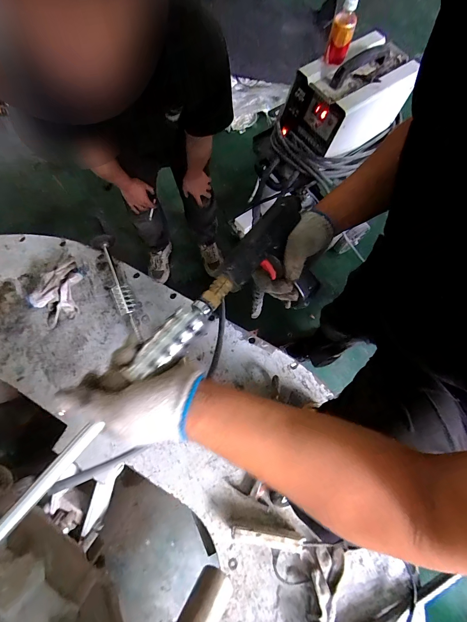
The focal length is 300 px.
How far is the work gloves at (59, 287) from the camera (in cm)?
94.7
